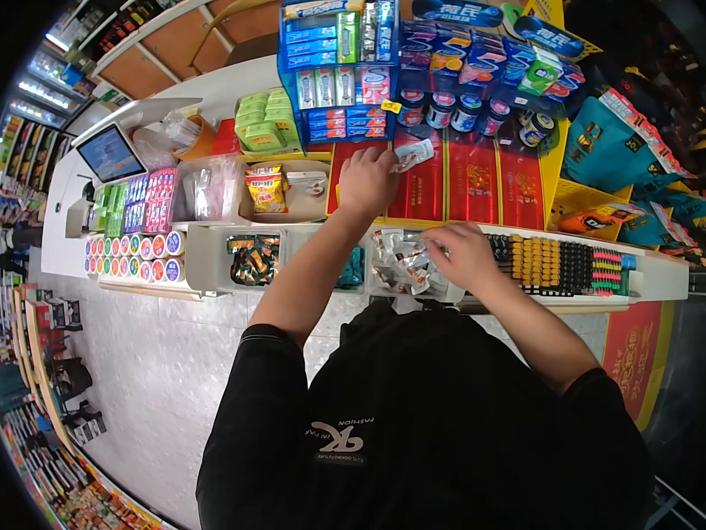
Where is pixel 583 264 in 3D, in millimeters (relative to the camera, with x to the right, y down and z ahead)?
(485, -7, 419)

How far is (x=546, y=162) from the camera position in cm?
42.5

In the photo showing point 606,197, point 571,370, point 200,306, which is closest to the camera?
point 571,370

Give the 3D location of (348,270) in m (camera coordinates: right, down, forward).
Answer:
(-0.010, 0.013, 0.674)

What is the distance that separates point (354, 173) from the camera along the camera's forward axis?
0.398 metres

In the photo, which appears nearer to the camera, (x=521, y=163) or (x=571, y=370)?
(x=571, y=370)

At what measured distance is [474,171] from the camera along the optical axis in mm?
465

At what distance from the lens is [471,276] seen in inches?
14.02

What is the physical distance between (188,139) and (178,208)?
18.9cm

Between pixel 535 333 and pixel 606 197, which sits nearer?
pixel 535 333

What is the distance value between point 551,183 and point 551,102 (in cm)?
17.2

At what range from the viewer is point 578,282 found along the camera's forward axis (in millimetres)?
421

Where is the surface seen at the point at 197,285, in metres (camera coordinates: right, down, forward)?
(-0.375, 0.044, 0.570)

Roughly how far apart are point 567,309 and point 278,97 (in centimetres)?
75.8

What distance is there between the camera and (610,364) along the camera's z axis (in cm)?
111.4

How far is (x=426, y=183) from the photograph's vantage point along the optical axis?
0.474 m

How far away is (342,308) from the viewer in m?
1.365

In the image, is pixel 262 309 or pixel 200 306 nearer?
pixel 262 309

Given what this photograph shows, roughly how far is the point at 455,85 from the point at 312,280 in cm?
40.1

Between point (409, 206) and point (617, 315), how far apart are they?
1.787 meters

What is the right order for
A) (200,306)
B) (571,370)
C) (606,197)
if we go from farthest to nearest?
(200,306) → (606,197) → (571,370)

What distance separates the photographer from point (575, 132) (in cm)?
33.1

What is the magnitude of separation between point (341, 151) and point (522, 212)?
37.5 centimetres
